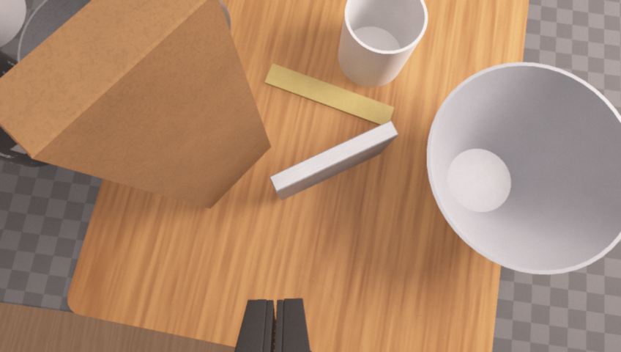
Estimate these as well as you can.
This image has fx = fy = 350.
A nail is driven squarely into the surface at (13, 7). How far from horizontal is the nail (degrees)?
10°
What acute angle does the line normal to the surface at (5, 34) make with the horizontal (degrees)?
12°
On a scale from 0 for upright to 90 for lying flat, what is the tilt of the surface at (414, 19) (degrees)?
1°
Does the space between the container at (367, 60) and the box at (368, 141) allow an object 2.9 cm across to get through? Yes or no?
yes
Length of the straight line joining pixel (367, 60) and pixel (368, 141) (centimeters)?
7.1 cm
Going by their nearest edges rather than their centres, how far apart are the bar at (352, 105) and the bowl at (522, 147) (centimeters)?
5.2 cm
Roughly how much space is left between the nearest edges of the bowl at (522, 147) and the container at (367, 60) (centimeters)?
4.7 cm
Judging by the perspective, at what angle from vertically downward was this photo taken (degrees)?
10°
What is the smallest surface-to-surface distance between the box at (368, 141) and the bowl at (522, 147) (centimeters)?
2.1 cm
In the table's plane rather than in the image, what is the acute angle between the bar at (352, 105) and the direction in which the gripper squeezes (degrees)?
22°
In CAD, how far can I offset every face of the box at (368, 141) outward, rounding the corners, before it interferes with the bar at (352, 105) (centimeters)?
1.7 cm
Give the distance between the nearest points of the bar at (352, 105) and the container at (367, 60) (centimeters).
1.0 cm
